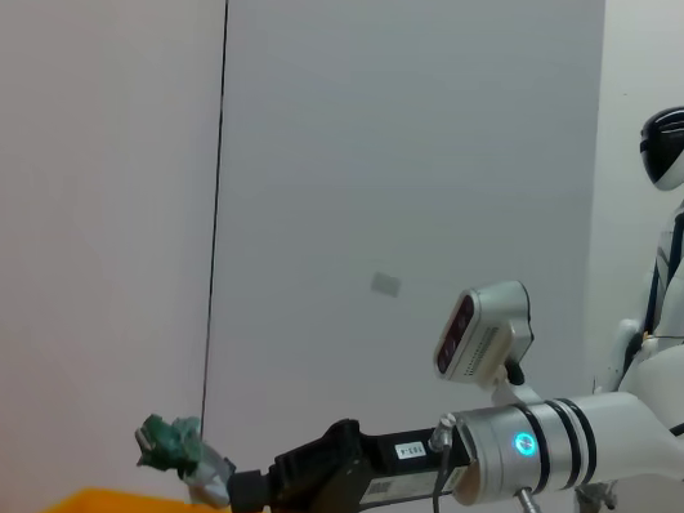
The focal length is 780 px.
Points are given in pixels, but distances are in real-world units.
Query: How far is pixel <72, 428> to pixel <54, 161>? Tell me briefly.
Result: Straight-line distance, pixel <72, 428> to pixel <54, 161>: 21.4cm.
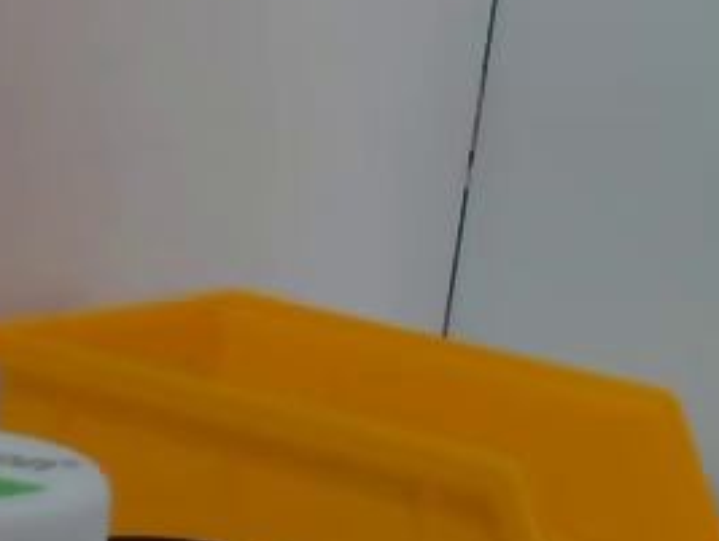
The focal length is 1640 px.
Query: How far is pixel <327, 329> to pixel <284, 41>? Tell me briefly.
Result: Straight-line distance, pixel <327, 329> to pixel <284, 41>: 17.5cm.
